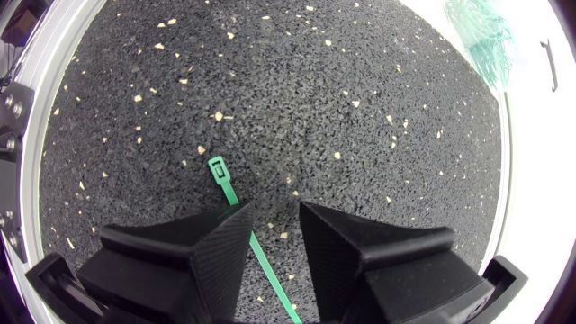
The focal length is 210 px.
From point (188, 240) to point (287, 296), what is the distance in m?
0.108

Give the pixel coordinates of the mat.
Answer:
[314, 107]

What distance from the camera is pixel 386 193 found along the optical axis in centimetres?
13.3

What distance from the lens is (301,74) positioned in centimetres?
12.7

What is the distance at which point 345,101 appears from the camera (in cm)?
13.1

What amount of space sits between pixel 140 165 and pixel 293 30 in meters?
0.136

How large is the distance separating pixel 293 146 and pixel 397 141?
83 mm

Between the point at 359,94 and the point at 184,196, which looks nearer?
the point at 184,196

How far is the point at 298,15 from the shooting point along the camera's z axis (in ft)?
0.428

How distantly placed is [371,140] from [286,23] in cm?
10.4

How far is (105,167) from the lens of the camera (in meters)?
0.097

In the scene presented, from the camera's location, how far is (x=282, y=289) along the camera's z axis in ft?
0.371

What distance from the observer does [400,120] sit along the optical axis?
14.0cm

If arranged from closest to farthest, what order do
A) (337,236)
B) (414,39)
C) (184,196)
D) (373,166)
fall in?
(337,236) → (184,196) → (373,166) → (414,39)

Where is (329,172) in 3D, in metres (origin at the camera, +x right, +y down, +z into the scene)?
(0.031, 0.013, 0.125)

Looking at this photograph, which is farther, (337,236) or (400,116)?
(400,116)

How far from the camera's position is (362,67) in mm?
137

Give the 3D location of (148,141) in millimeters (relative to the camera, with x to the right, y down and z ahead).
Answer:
(-79, -6, 105)
